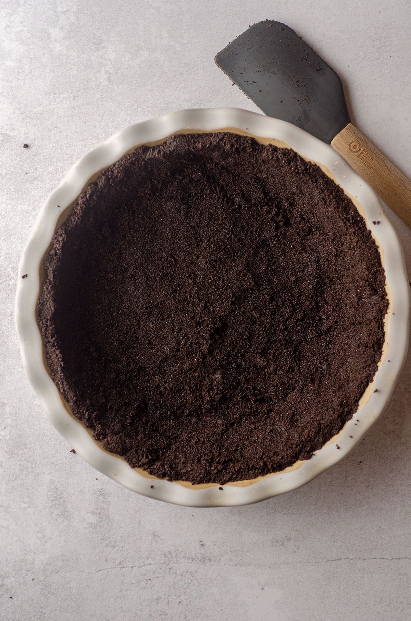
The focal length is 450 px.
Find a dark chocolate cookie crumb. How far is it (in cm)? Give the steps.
Pixel: (214, 309)
Opposite edges: (189, 481), (236, 135)
Span in pixels = √((236 − 189)² + (481 − 135)²) = 349 px
Actual span ≈ 22.9 cm
Depth = focal length × actual span ÷ span in pixels = 450 × 22.9 ÷ 349 = 29.5 cm
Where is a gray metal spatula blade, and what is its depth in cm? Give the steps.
Pixel: (286, 78)
Opposite edges: (236, 38), (344, 125)
Span in pixels = √((344 − 236)² + (125 − 38)²) = 139 px
Actual span ≈ 9.7 cm
Depth = focal length × actual span ÷ span in pixels = 450 × 9.7 ÷ 139 = 31.4 cm
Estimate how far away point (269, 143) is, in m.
0.28
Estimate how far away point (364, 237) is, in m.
0.28
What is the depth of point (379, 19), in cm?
32.0
